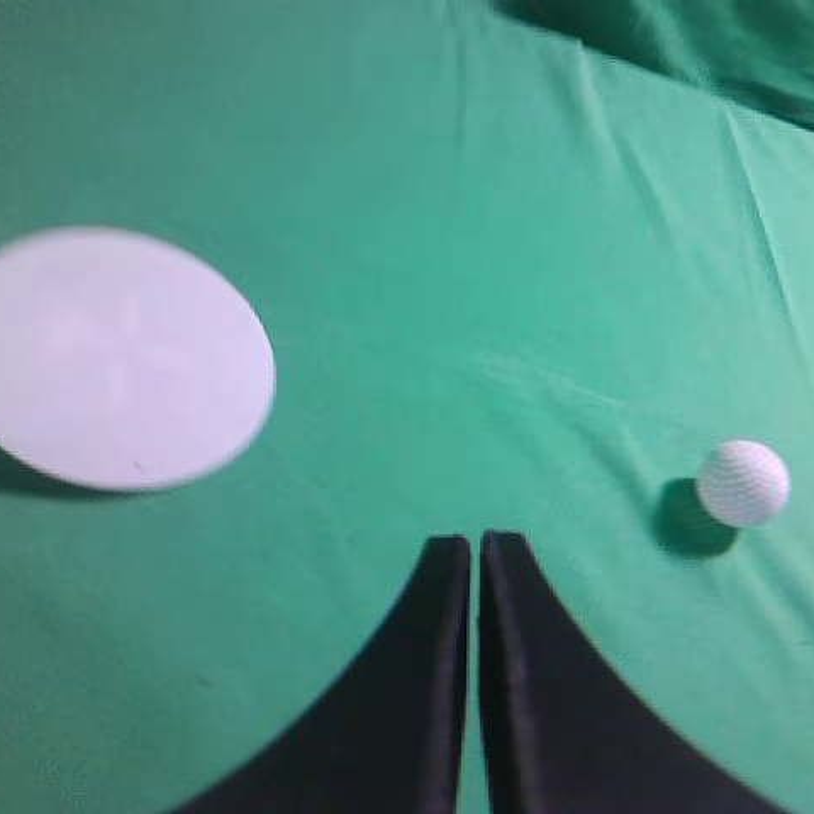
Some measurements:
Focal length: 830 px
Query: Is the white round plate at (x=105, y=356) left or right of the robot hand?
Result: Left
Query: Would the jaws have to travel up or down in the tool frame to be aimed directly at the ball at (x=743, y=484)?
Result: Down
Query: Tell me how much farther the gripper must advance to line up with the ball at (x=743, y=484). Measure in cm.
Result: 23 centimetres
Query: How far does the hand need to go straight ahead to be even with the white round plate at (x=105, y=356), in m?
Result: 0.20 metres
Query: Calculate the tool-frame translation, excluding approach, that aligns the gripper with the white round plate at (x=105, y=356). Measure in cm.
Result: 14 centimetres left, then 4 centimetres down
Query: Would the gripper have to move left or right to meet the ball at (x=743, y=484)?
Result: Right
